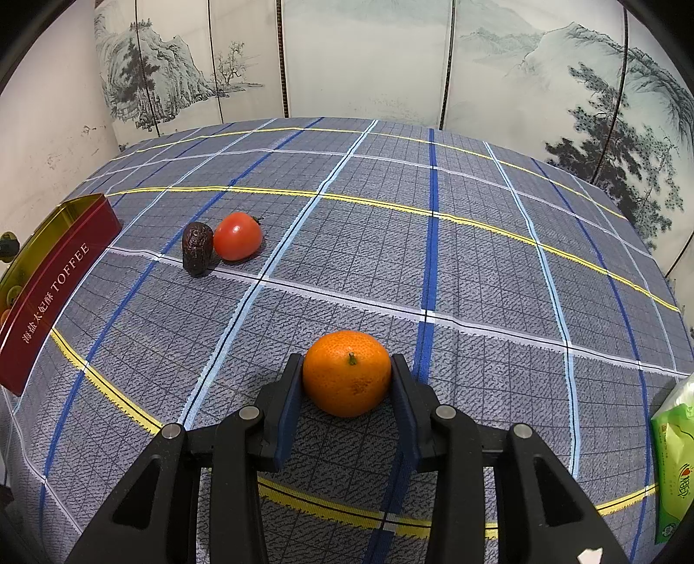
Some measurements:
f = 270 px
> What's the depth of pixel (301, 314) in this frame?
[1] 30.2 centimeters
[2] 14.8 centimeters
2
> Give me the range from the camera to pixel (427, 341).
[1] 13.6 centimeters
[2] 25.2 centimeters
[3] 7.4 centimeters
1
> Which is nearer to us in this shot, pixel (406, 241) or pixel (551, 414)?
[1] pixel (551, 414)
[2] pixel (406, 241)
1
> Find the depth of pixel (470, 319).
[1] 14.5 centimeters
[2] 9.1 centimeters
1
